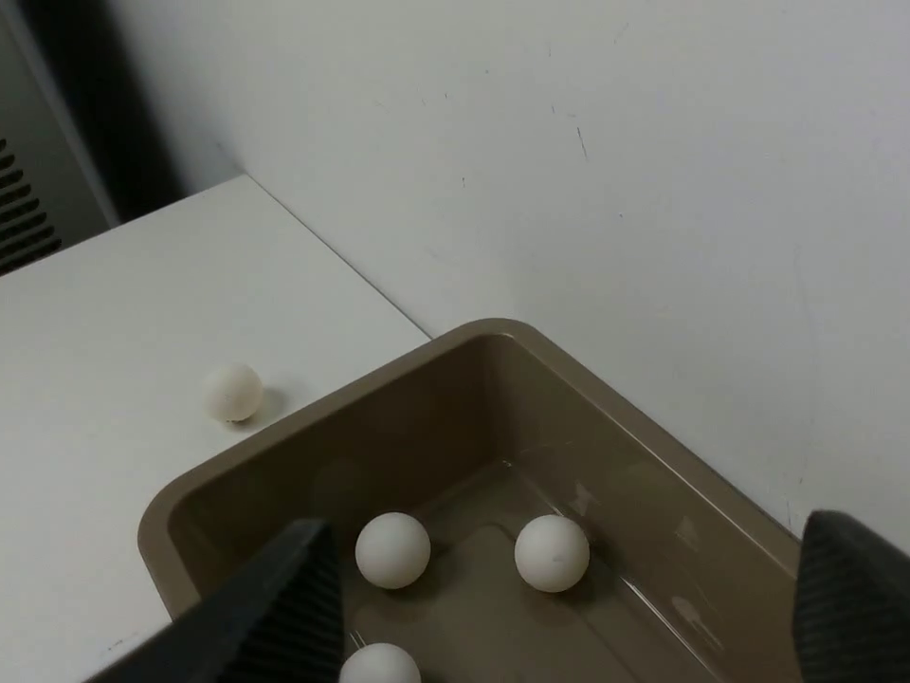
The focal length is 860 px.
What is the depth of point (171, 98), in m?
0.93
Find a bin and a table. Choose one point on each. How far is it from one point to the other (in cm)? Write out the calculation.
Bin: at (470, 512), depth ~ 51.9 cm
Table: at (79, 417), depth ~ 59.6 cm
Difference across the image ~ 28.1 cm
Depth difference = 59.6 - 51.9 = 7.7 cm
Total distance = sqrt(difference across the image**2 + depth difference**2) = sqrt(28.1**2 + 7.7**2) = 29.1 cm
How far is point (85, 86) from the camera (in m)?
1.03
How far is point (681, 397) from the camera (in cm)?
42.0
